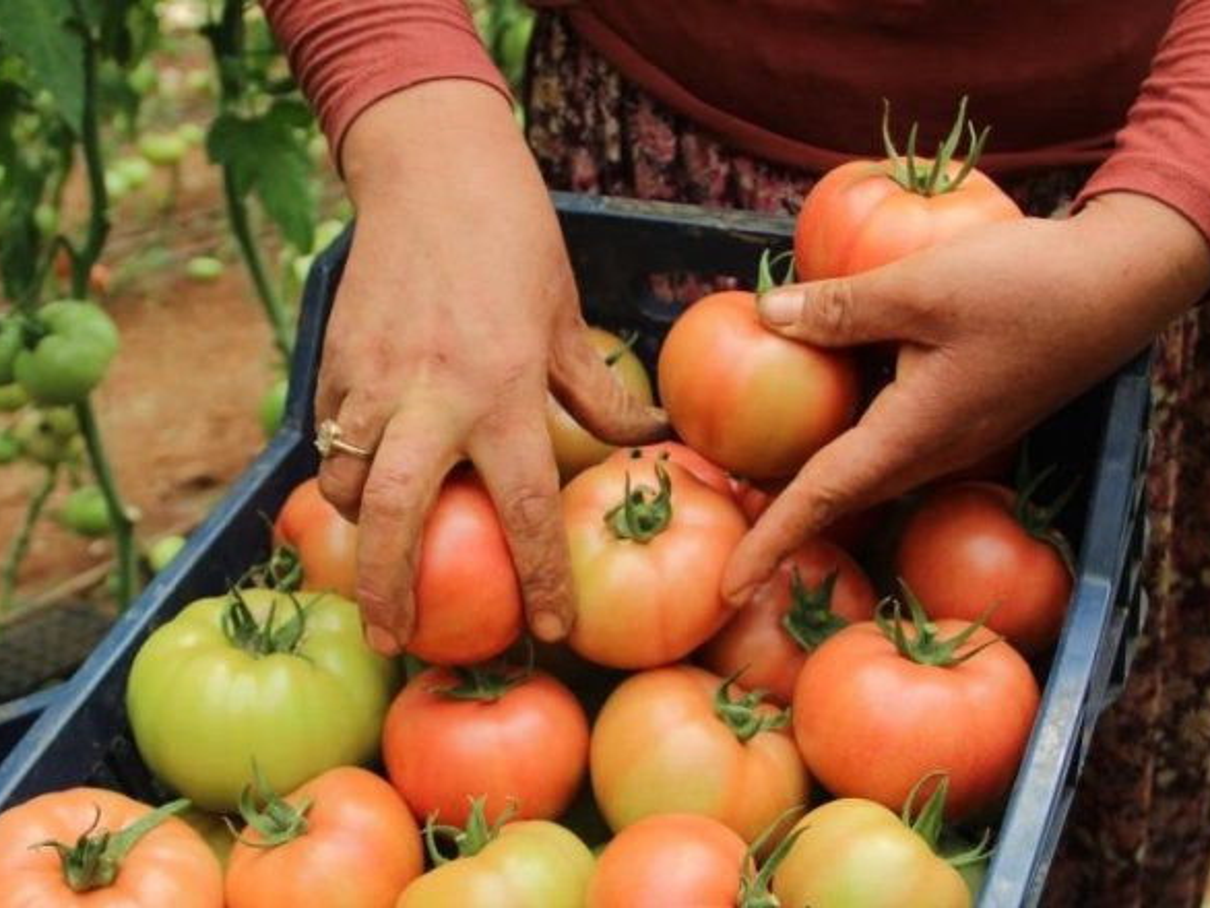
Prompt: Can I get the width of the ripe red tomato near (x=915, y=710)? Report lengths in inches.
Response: 3.0 in.

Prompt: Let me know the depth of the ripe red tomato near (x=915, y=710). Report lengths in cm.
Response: 94.3 cm.

